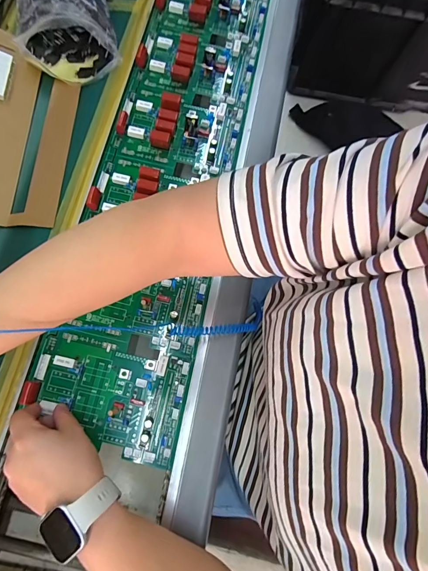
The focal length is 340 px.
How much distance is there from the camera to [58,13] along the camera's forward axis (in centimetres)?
42.2

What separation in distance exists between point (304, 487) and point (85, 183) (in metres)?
0.40

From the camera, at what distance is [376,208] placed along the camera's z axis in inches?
8.70

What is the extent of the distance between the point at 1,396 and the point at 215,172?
37.4 cm

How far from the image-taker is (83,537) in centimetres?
23.5

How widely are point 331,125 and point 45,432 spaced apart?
0.80 meters

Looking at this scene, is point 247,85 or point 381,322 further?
point 247,85

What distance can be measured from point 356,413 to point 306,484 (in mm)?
64

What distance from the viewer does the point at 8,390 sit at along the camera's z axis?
339 millimetres

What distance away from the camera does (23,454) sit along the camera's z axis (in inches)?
10.27

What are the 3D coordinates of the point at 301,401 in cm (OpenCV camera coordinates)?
(6.5, 8.9, 26.3)

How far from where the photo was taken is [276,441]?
27.6 cm

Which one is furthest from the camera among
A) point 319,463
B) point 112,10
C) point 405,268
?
point 112,10

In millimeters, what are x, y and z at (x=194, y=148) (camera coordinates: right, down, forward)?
(-29, -185, 463)

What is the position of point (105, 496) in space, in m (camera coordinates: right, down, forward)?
(-0.089, 0.173, 0.262)

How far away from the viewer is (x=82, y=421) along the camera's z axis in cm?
34.6

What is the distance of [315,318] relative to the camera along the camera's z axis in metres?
0.26

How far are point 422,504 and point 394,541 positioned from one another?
25 millimetres

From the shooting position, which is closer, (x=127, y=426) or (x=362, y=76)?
(x=127, y=426)

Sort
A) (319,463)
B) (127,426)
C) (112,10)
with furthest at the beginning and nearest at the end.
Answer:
(112,10), (127,426), (319,463)

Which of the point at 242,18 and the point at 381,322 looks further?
the point at 242,18

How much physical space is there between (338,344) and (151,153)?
350 millimetres

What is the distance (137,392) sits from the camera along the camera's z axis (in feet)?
1.20
